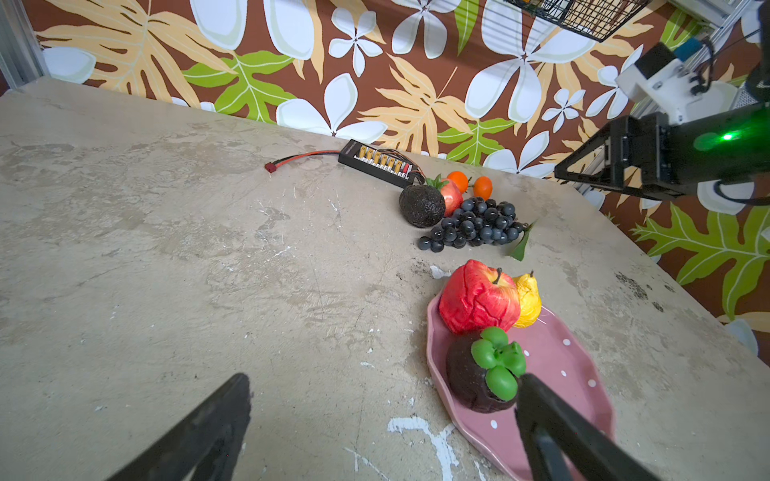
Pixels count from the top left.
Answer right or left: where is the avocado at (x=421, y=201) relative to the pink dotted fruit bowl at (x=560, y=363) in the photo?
left

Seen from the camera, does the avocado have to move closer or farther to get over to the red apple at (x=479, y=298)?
closer

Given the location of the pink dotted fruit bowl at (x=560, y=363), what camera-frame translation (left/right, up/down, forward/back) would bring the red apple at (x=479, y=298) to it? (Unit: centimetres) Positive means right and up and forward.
(10.9, -7.9, 5.5)

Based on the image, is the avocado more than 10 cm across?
no

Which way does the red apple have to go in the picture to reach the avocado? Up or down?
up

